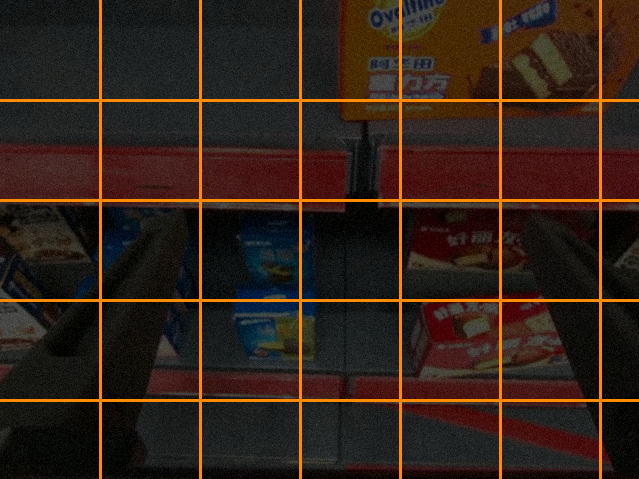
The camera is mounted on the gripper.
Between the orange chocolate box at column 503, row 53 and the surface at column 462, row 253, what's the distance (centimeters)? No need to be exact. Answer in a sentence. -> The distance of the orange chocolate box at column 503, row 53 from the surface at column 462, row 253 is about 46 cm.
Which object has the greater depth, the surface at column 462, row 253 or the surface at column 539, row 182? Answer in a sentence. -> Of the two, the surface at column 462, row 253 and the surface at column 539, row 182, the farther is the surface at column 462, row 253.
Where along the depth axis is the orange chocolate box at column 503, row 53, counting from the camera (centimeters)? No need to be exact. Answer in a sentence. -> Relative to the camera, the orange chocolate box at column 503, row 53 sits at a depth of 25 cm.
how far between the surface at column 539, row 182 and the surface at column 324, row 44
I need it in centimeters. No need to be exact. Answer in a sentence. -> A string stretched from the surface at column 539, row 182 to the surface at column 324, row 44 would measure 20 cm.
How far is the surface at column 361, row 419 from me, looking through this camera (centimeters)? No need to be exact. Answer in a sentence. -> The surface at column 361, row 419 lies at roughly 80 cm from the camera.
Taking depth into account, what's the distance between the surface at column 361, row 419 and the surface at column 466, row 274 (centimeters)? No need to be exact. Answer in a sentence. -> Taking depth into account, the surface at column 361, row 419 and the surface at column 466, row 274 are 33 cm apart.
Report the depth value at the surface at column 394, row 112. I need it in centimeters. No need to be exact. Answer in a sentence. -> In camera coordinates, the surface at column 394, row 112 has a depth of 28 cm.
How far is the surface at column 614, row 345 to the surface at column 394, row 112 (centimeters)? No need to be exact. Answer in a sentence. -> In the real scene, the surface at column 614, row 345 and the surface at column 394, row 112 are separated by 22 cm, point to point.
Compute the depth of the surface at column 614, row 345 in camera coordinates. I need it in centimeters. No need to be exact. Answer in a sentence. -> The distance between the lens and the surface at column 614, row 345 is 8 cm.
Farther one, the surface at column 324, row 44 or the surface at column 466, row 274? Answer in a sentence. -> In terms of distance to the camera, between the surface at column 324, row 44 and the surface at column 466, row 274 the larger belongs to the surface at column 466, row 274.
